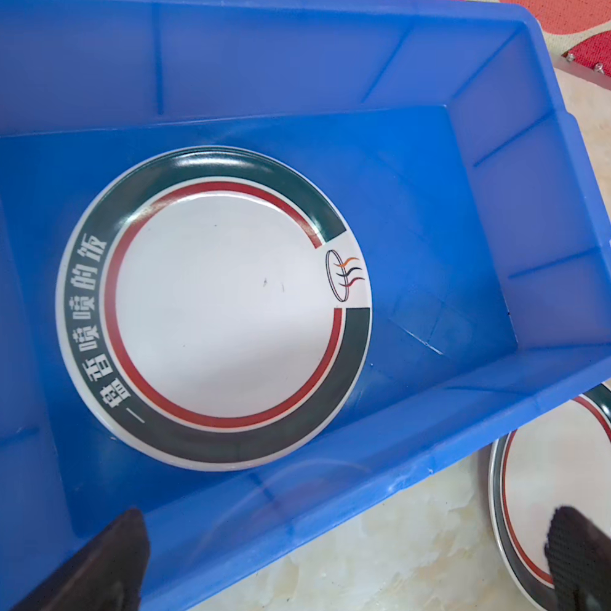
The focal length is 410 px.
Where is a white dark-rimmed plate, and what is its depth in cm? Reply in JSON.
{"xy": [213, 289], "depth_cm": 25.0}
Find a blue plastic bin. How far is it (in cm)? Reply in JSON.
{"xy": [16, 81], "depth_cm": 20.2}
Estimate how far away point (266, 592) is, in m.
0.25
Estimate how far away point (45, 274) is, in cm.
23.0
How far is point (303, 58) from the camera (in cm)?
24.8
